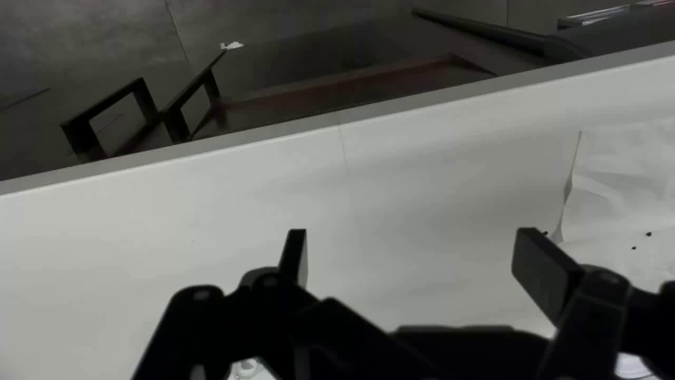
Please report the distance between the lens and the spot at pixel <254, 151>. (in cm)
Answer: 32.5 centimeters
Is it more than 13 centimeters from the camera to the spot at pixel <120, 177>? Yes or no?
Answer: yes
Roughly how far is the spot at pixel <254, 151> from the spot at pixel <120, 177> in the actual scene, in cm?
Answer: 11.5 centimeters
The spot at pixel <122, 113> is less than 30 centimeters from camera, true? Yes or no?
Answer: no
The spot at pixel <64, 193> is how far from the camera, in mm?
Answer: 329 millimeters
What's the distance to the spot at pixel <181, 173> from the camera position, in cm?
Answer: 32.9 centimeters
